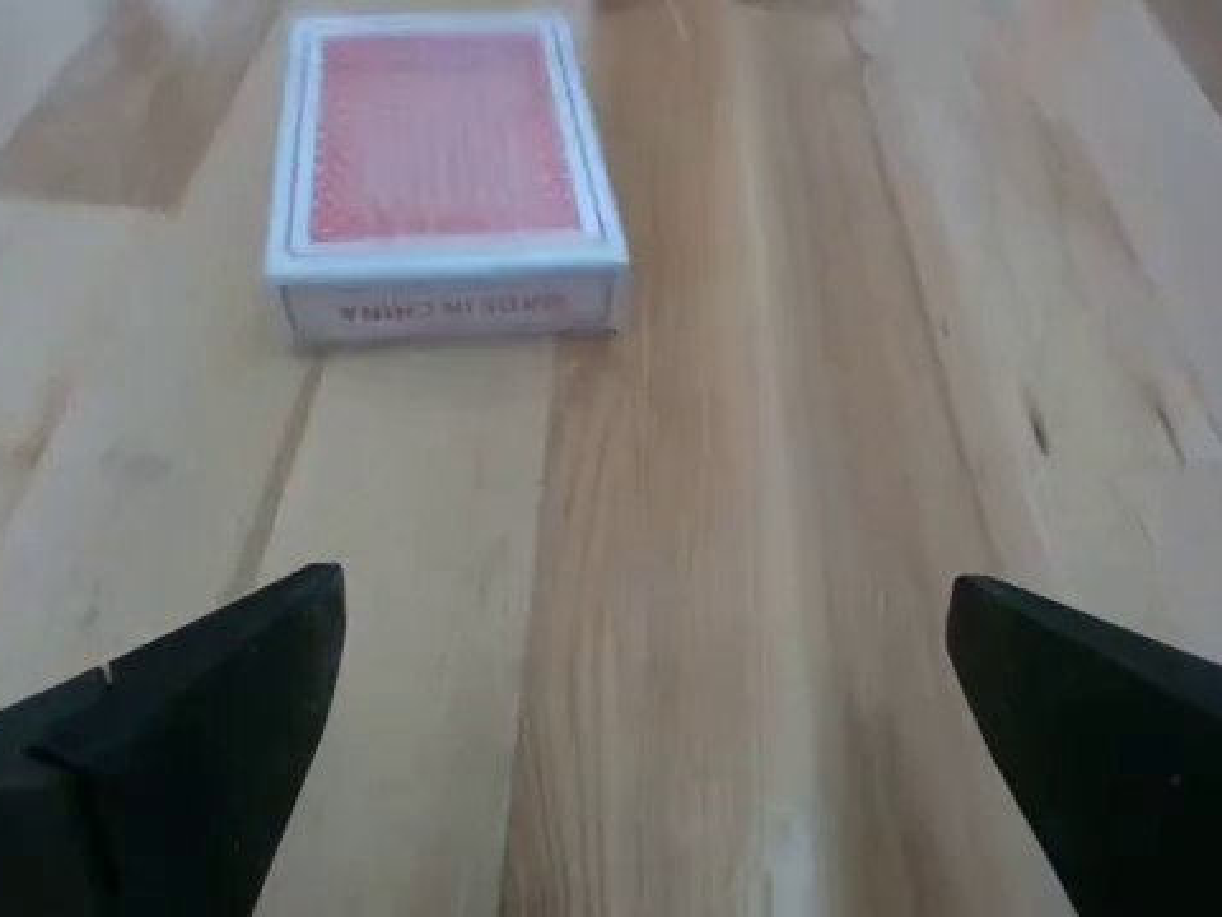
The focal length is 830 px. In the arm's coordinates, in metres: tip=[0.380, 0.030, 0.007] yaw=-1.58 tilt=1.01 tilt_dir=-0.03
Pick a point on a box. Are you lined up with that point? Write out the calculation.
Box: at (446, 233)
Spot straight below the gripper: (638, 669)
Error right in the picture ≈ -0.035 m
Error up in the picture ≈ 0.077 m
Picture right, in the arm's axes = (cos(yaw), sin(yaw)) = (cos(-1.58), sin(-1.58)) = (-0.009, -1.000)
Picture up, in the arm's axes = (-sin(yaw), cos(yaw)) = (1.000, -0.009)
Move = error right × picture right + error up × picture up = -0.035 × (-0.009, -1.000) + 0.077 × (1.000, -0.009) = (0.077, 0.034) m
New position = tip + move = (0.380, 0.030) + (0.077, 0.034) = (0.457, 0.064) m
Length of the move = √(0.077² + 0.034²) = 0.084 m
Lined up (within 0.02 m)? 0.084 ≥ 0.02, so no
